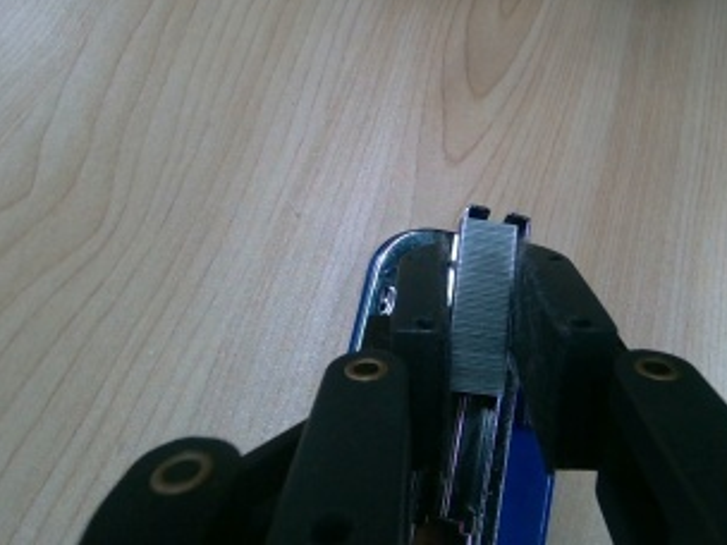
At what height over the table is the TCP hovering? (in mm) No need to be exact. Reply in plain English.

The drop is 36 millimeters.

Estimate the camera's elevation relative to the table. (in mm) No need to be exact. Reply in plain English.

It's 143 millimeters up.

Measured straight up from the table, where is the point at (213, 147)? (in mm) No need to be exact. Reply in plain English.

Its height is 0 millimeters.

